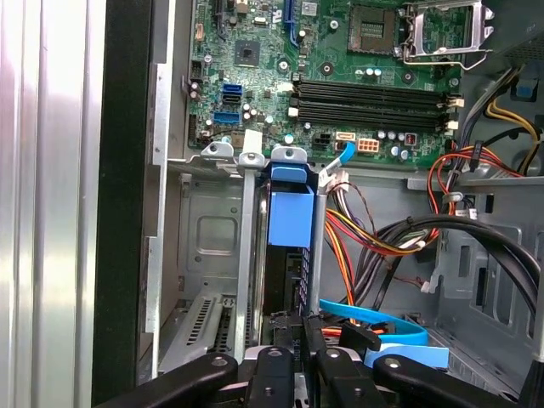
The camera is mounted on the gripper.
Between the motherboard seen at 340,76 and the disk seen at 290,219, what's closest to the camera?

The disk.

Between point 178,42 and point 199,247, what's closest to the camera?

Point 178,42.

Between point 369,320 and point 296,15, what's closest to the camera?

Point 369,320.

